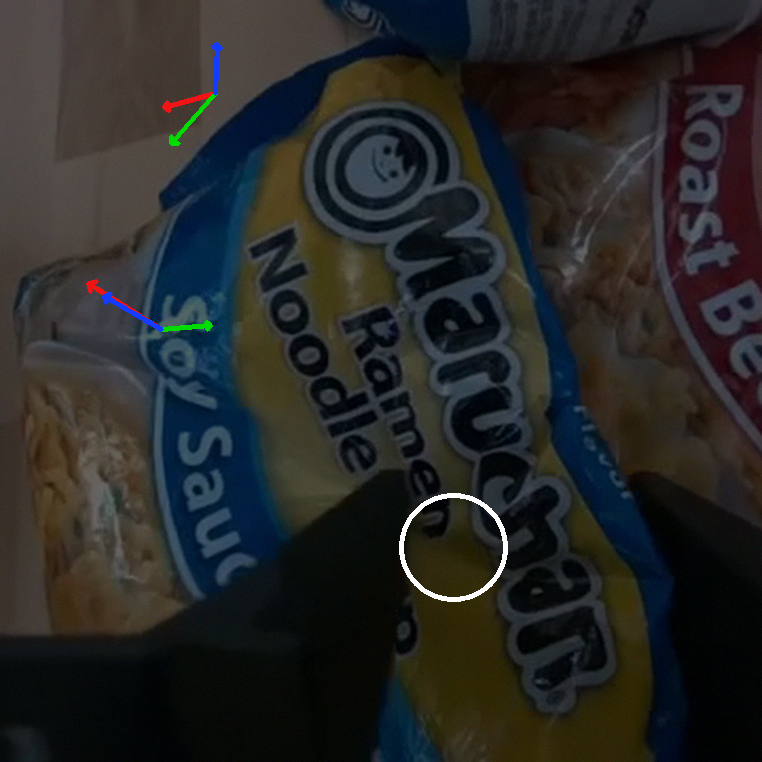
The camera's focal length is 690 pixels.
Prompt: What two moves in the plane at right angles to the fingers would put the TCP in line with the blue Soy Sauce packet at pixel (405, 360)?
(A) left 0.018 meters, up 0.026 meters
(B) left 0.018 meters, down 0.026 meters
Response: A

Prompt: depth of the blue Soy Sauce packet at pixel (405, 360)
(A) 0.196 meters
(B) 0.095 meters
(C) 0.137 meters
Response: B

